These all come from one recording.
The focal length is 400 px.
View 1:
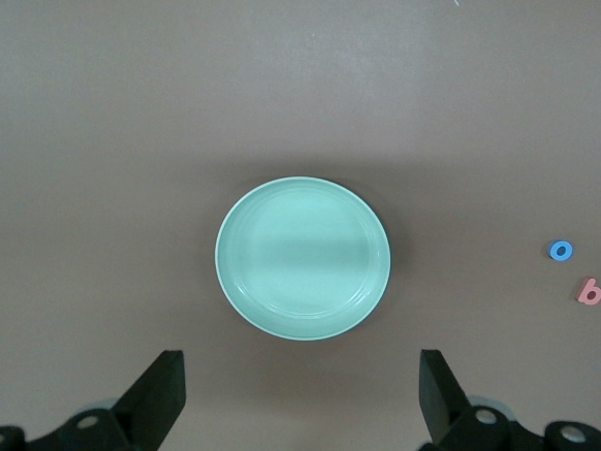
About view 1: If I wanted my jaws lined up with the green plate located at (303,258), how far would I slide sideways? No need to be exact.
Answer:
Left: 2 centimeters.
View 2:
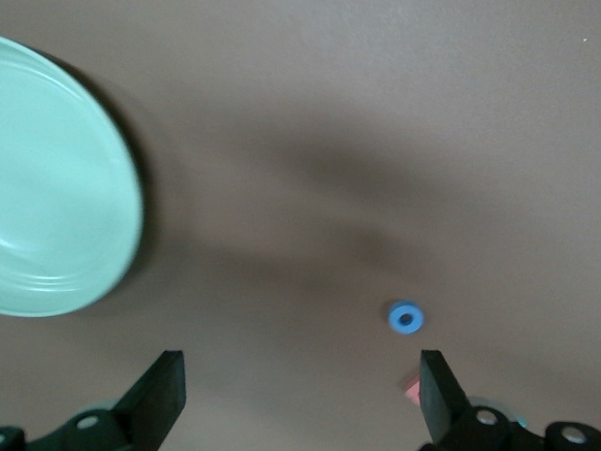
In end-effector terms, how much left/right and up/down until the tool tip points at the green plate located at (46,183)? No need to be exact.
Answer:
Left: 20 centimeters, up: 7 centimeters.
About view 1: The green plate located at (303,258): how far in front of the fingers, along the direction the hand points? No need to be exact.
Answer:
About 31 centimeters.
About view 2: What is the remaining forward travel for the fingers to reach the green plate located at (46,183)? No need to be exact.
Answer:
About 13 centimeters.
